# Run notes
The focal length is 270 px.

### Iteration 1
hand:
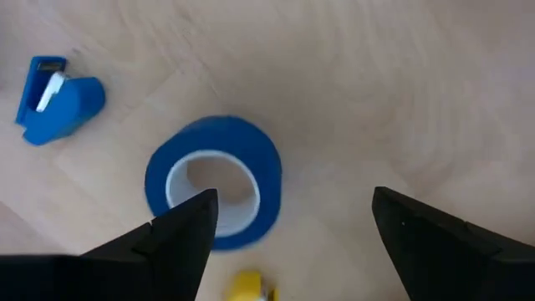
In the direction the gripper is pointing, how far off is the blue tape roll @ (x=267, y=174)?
Around 0.5 in.

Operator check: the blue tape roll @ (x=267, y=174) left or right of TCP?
Left.


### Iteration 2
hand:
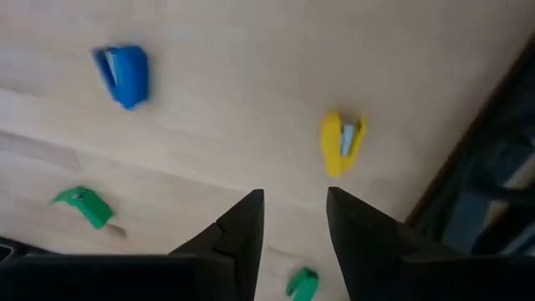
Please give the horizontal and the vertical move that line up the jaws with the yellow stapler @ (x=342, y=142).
Right by 1.4 in, then up by 0.1 in.


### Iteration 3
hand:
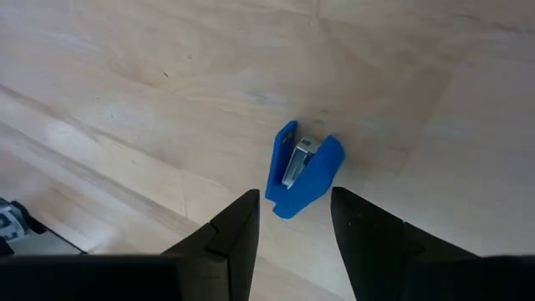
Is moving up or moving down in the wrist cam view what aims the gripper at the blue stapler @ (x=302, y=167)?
Up.

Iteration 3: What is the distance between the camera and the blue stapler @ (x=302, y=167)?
Around 4.2 in.

